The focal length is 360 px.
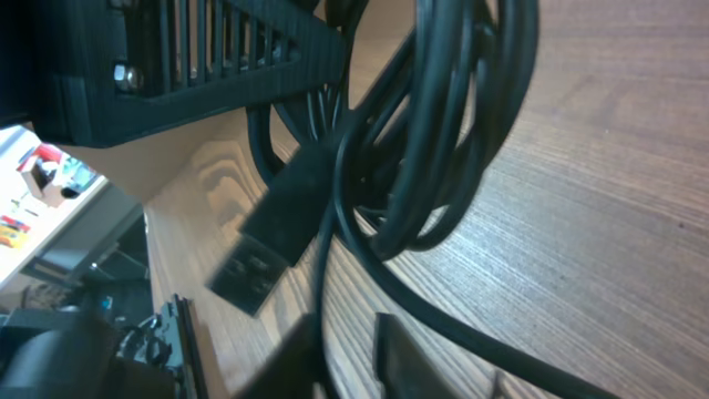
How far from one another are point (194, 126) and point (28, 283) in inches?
72.07

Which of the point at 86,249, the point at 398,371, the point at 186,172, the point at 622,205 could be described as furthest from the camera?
the point at 86,249

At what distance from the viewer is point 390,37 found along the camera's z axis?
56.8 centimetres

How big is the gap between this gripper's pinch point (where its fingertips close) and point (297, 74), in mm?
78

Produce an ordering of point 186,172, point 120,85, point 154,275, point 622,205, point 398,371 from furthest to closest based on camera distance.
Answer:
point 186,172, point 154,275, point 622,205, point 120,85, point 398,371

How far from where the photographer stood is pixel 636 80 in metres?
0.282

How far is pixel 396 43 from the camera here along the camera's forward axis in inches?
21.30

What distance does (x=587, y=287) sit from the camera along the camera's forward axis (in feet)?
0.720

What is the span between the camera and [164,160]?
73.9 cm

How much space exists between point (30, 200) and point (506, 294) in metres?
2.136

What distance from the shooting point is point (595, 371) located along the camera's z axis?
0.194 metres

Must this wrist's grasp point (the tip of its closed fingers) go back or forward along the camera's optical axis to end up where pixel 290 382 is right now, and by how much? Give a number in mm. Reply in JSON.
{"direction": "back", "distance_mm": 36}

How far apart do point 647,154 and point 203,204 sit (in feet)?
1.882

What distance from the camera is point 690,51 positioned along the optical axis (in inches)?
10.66

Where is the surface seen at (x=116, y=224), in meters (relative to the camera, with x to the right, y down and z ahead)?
(-1.256, 0.139, 1.913)

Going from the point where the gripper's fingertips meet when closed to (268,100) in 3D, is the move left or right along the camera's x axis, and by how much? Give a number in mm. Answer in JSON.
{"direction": "left", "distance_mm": 26}

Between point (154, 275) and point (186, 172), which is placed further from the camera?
point (186, 172)

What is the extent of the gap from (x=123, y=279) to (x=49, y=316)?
209.8 centimetres

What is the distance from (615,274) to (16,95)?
0.283 m

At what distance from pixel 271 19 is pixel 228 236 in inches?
16.81

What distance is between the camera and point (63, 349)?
0.805 feet

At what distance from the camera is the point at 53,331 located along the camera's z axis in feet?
0.825

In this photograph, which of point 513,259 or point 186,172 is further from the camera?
point 186,172

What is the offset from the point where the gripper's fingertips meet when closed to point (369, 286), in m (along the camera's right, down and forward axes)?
(0.016, 0.041, 0.217)

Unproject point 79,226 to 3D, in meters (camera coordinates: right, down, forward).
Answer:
(-1.391, 0.144, 1.821)

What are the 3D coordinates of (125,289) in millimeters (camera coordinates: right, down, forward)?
(-1229, 498, 1944)

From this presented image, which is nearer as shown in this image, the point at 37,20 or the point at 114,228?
the point at 37,20
